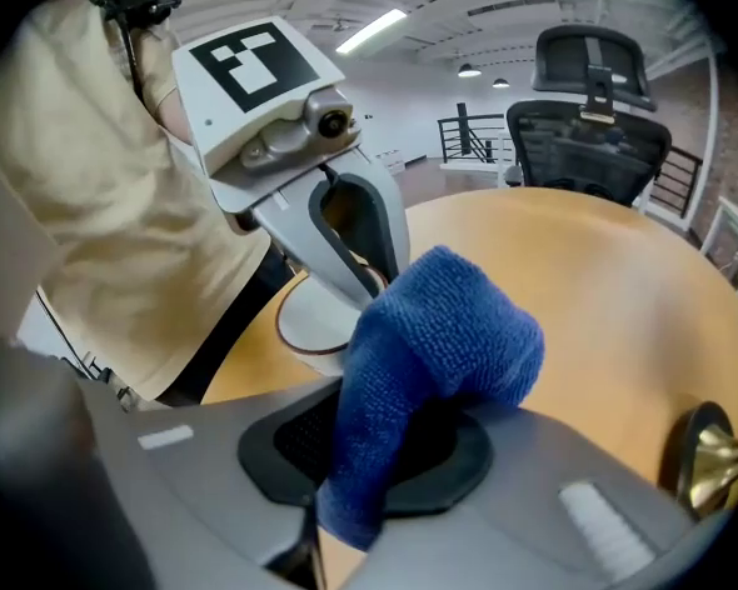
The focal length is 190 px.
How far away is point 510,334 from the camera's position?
62 mm

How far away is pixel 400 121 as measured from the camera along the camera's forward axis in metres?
3.118

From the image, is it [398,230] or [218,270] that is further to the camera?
[218,270]

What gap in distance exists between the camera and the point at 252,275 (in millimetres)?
321

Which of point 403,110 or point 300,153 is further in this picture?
point 403,110

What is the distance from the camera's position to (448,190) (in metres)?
2.306

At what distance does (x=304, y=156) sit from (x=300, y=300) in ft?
0.313

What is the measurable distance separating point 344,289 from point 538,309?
201 millimetres

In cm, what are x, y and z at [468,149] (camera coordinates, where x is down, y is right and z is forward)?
(-269.6, 186.8, 270.7)

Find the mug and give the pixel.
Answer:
(308, 321)

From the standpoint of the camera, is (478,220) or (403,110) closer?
(478,220)

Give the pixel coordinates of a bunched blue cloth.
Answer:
(432, 343)

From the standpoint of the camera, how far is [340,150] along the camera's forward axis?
10.4cm

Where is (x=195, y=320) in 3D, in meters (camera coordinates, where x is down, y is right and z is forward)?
(0.047, -0.292, 0.253)

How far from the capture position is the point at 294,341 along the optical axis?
11.4cm

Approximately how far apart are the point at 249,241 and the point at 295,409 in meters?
0.347

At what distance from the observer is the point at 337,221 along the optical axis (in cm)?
14.4

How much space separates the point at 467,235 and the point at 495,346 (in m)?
0.276

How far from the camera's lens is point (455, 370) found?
2.58 inches
